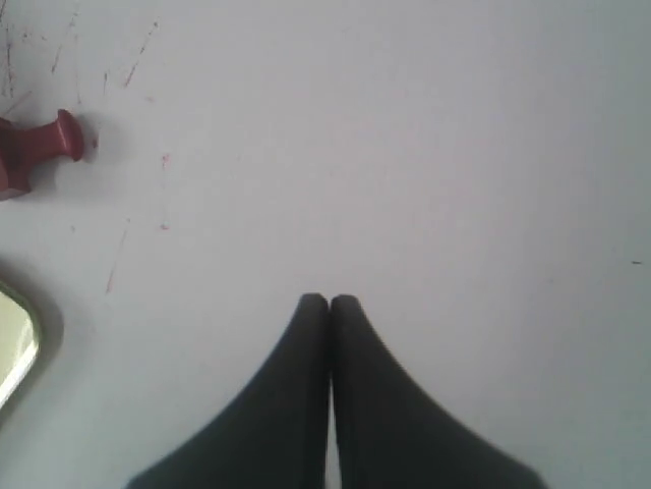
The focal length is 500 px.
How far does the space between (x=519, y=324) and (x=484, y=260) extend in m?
0.037

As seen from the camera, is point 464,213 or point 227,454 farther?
point 464,213

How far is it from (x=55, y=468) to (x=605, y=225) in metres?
0.315

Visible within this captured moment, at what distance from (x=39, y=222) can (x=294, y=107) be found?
152 millimetres

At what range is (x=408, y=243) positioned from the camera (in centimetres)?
26.6

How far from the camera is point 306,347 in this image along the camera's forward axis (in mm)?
92

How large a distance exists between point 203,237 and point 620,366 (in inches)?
8.92

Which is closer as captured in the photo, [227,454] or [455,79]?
[227,454]

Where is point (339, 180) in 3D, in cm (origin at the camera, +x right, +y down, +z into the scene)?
(0.8, -2.4, 26.9)

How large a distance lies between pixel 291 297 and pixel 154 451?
10.7 centimetres

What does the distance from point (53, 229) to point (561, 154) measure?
0.900 feet

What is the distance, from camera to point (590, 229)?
0.263 metres

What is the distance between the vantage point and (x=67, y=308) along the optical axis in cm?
27.1

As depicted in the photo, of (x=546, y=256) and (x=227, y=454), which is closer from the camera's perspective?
(x=227, y=454)

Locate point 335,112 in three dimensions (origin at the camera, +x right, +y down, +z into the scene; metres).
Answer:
(0.006, -0.061, 0.271)

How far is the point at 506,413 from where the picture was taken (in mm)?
260

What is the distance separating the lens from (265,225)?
27.0 cm

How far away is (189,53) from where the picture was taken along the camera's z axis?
27.5 centimetres

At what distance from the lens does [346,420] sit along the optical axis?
0.073 m

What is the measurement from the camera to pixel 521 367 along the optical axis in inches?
10.27

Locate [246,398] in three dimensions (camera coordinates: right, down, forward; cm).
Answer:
(-1.2, 2.7, 7.7)
